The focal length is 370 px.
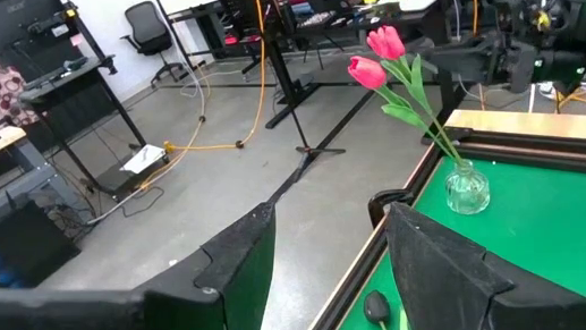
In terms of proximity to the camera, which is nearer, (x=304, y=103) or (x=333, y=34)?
(x=333, y=34)

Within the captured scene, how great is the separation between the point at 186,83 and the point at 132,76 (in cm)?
85.8

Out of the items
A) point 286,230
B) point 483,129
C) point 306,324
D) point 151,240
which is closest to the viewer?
point 483,129

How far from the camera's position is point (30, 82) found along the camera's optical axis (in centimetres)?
249.4

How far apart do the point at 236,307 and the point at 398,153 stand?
2.23 metres

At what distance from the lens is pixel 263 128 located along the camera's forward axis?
10.129ft

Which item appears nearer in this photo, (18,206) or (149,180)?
(18,206)

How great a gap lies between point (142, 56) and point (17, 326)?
5785 mm

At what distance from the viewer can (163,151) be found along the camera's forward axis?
3035 mm

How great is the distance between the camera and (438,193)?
664 mm

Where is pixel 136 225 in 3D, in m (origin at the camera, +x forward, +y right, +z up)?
(2.538, -1.069, -0.410)

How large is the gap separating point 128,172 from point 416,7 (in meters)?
2.42

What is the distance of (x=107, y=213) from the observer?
2.75 m

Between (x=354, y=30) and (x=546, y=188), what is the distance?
1603mm

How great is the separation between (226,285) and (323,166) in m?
2.31

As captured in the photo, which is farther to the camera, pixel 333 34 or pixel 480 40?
pixel 333 34

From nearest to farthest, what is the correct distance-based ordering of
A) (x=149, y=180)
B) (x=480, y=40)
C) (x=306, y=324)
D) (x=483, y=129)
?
(x=480, y=40) < (x=483, y=129) < (x=306, y=324) < (x=149, y=180)

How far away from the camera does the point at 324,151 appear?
2.48 m

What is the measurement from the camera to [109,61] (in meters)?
2.63

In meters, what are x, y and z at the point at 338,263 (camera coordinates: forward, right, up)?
(1.696, 0.209, -0.453)

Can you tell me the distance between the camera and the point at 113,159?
135.40 inches

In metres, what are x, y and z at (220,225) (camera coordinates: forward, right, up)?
(2.228, -0.435, -0.360)

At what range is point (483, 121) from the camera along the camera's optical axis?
776 millimetres
